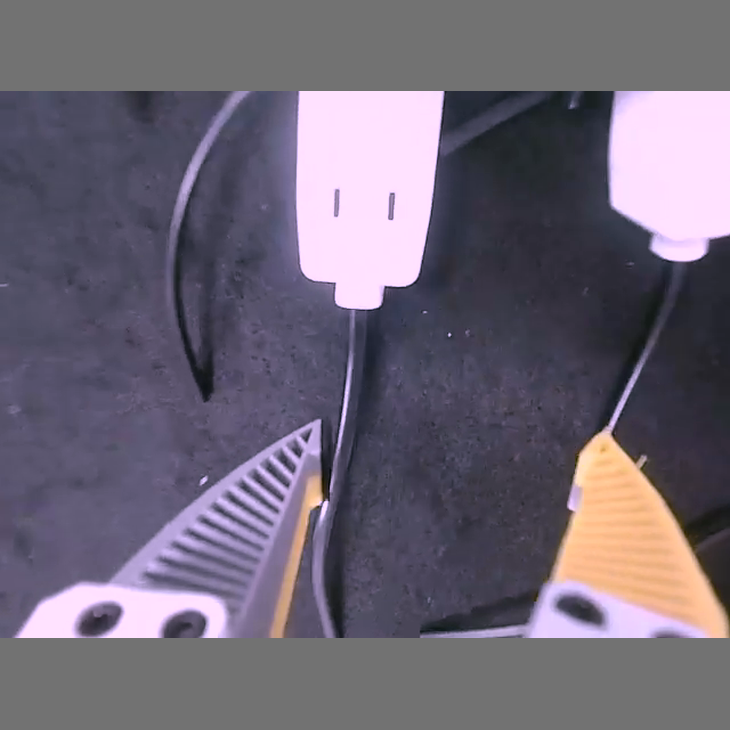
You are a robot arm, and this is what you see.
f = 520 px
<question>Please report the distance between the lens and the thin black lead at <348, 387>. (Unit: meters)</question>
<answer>That's 0.151 m.</answer>
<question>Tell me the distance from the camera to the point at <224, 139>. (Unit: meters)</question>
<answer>Roughly 0.131 m from the viewpoint.</answer>
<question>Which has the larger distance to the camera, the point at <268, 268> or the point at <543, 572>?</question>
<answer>The point at <543, 572> is deeper.</answer>
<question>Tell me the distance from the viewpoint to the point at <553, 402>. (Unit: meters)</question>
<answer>The point at <553, 402> sits about 0.149 m away.</answer>
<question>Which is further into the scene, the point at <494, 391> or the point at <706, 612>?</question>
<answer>The point at <494, 391> is the more distant one.</answer>
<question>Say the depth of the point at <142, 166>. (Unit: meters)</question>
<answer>Depth: 0.135 m.</answer>
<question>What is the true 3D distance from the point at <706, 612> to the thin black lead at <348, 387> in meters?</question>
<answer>Roughly 0.099 m in a straight line.</answer>
